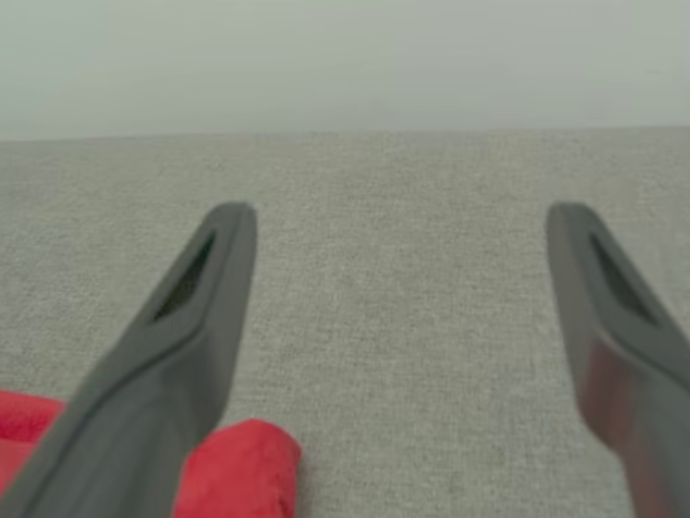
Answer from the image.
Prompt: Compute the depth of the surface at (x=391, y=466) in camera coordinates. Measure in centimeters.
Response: 27.5 centimeters.

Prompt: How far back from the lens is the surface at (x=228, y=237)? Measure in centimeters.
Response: 9.9 centimeters.

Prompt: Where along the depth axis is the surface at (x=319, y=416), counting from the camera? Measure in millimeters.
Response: 296 millimeters.

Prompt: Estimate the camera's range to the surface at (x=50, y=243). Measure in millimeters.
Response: 426 millimeters.

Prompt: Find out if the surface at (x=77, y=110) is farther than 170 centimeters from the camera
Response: No.

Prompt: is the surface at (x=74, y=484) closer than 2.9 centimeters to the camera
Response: No.

